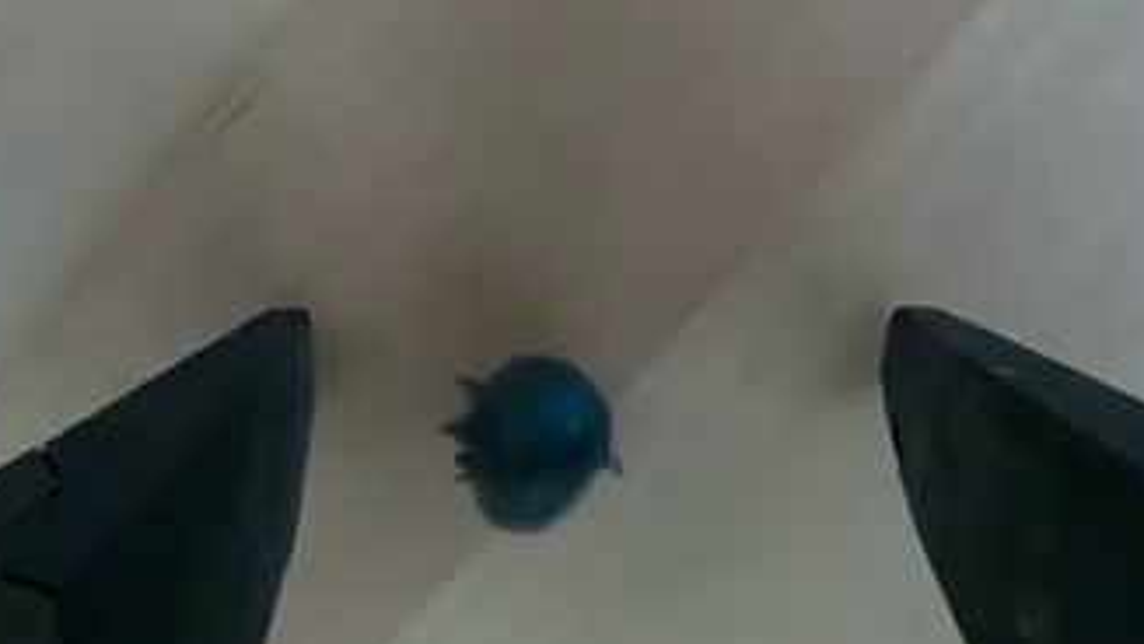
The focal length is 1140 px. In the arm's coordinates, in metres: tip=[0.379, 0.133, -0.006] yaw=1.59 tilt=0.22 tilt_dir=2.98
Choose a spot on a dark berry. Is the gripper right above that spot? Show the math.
Dark berry: at (537, 435)
Going straight down, the gripper lands at: (569, 354)
Error right in the picture ~ -0.003 m
Error up in the picture ~ -0.007 m
Picture right, in the arm's axes = (cos(yaw), sin(yaw)) = (cos(1.59), sin(1.59)) = (-0.019, 1.000)
Picture up, in the arm's axes = (-sin(yaw), cos(yaw)) = (-1.000, -0.019)
Move = error right * picture right + error up * picture up = -0.003 * (-0.019, 1.000) + (-0.007) * (-1.000, -0.019) = (0.007, -0.003) m
Goal = tip + move = (0.379, 0.133) + (0.007, -0.003) = (0.386, 0.130) m
Length of the move = sqrt(0.007**2 + (-0.003)**2) = 0.008 m
Lined up (within 0.02 m)? 0.008 < 0.02, so yes
